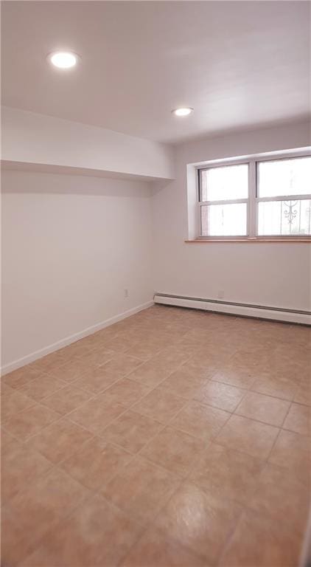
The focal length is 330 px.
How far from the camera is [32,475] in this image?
1.88m

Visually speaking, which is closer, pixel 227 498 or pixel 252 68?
pixel 227 498

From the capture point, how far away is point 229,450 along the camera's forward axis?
2.03 metres

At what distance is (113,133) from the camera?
3582mm

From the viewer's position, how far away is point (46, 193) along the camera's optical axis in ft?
11.2

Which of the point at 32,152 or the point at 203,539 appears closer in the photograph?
the point at 203,539

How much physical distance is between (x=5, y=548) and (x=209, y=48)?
278 cm

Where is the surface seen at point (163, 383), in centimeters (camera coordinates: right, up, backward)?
(7, -88, -286)

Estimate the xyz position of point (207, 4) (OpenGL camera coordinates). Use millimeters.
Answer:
(240, 1285, -1502)

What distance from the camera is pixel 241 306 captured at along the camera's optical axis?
4.45 metres

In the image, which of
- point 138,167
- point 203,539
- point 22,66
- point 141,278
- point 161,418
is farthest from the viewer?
point 141,278

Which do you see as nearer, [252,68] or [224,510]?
[224,510]

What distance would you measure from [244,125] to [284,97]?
3.07 feet

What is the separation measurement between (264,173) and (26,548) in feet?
14.2

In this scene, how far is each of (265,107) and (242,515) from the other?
3225mm

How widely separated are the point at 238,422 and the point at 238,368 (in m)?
0.82

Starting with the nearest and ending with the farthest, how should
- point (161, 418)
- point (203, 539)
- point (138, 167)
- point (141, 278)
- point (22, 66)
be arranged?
point (203, 539) < point (22, 66) < point (161, 418) < point (138, 167) < point (141, 278)

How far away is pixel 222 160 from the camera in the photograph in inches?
172

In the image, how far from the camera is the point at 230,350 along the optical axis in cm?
346

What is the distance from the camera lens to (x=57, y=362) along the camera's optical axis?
3.33 metres

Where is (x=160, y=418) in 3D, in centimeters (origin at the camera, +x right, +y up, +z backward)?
(3, -98, -236)

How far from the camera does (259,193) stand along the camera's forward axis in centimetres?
434

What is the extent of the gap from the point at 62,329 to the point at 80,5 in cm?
296
